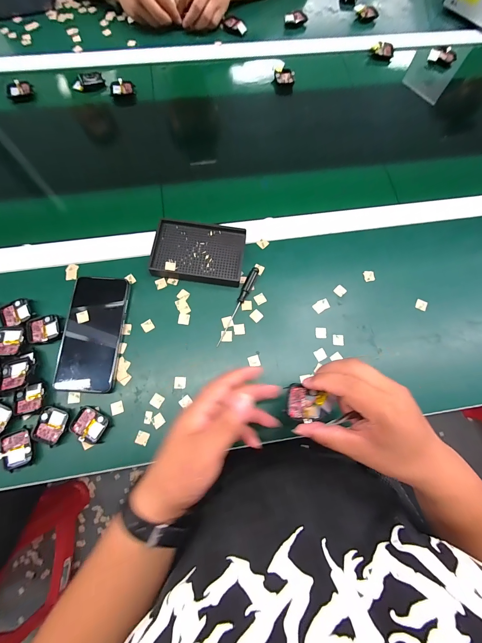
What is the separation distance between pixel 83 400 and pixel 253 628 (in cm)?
30.5

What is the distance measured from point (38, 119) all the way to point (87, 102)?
10.7 centimetres

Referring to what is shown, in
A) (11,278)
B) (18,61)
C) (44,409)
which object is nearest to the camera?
(44,409)

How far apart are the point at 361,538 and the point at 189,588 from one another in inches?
5.93

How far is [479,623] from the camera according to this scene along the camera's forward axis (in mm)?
165

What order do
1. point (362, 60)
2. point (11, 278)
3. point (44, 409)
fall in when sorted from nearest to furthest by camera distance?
point (44, 409)
point (11, 278)
point (362, 60)

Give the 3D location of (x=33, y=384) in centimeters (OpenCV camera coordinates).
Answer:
(-27.6, 8.4, 35.8)

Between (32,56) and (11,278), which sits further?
(32,56)

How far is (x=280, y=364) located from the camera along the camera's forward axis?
1.258 feet

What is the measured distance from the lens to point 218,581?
20.9 cm

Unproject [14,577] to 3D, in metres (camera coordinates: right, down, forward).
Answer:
(-0.733, 0.827, 0.869)

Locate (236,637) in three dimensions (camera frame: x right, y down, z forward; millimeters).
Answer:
(-3, 198, 169)

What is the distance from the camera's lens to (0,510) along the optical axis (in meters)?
0.542

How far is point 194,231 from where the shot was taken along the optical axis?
42.0 cm

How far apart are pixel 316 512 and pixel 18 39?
0.994 m

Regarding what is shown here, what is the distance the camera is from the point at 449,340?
0.408 meters

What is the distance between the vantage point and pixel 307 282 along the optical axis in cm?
42.2

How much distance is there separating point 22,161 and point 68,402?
0.730 meters

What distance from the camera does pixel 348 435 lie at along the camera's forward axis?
25.4cm

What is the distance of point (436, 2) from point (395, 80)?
0.153 metres

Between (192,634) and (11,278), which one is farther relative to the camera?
(11,278)

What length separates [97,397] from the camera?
1.189 feet

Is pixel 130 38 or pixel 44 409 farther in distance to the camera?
pixel 130 38
